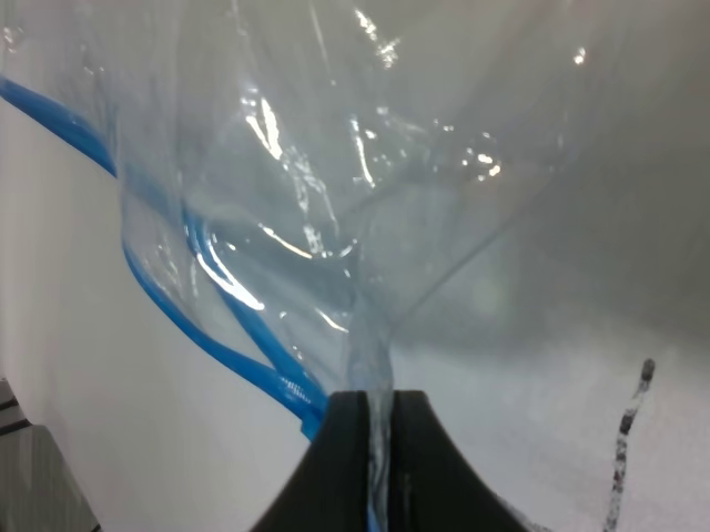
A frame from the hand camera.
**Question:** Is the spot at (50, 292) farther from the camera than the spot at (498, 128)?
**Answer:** yes

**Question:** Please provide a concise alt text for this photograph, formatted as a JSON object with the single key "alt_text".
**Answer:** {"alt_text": "Close-up of dark gripper fingers pinching a clear plastic bag with blue edging above a pale surface."}

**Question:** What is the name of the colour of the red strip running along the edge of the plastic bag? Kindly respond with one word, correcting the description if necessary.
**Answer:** Blue

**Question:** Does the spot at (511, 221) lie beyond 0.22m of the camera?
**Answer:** no

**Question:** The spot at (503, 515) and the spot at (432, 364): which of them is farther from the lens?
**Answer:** the spot at (432, 364)

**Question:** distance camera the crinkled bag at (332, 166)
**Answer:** 0.190m

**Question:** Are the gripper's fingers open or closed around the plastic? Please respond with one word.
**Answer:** Closed

